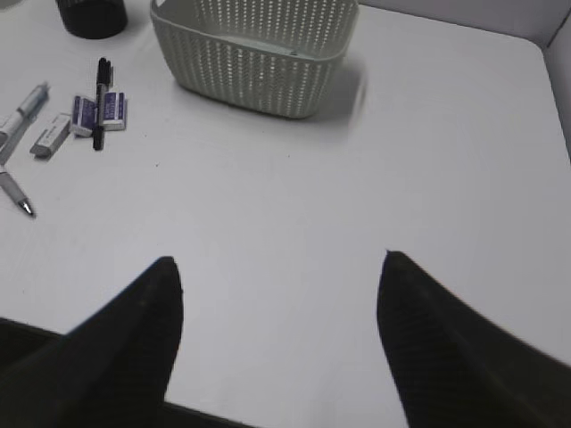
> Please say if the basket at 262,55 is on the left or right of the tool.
left
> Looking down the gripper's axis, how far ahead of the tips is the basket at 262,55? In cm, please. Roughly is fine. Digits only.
33
